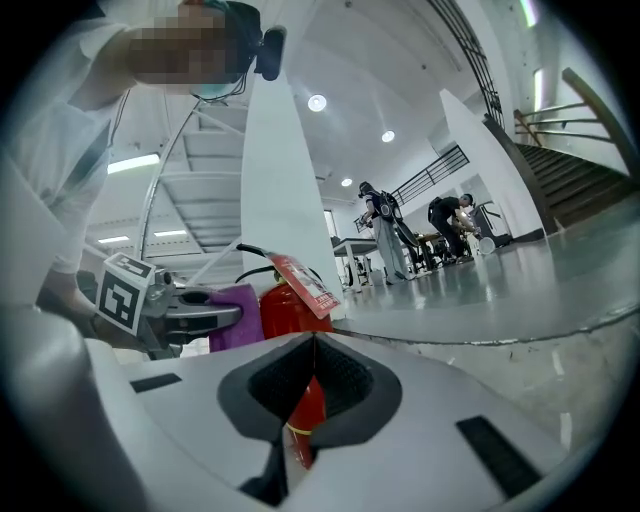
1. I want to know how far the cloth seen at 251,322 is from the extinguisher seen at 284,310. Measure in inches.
approx. 2.1 inches
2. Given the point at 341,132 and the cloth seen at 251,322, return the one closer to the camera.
the cloth seen at 251,322
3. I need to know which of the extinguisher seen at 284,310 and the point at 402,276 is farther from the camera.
the point at 402,276
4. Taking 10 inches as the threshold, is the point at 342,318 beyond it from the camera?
yes
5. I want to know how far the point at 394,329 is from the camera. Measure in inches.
approx. 8.7 inches
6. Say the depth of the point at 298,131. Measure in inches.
approx. 22.2 inches
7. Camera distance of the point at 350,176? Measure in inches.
approx. 252.3 inches
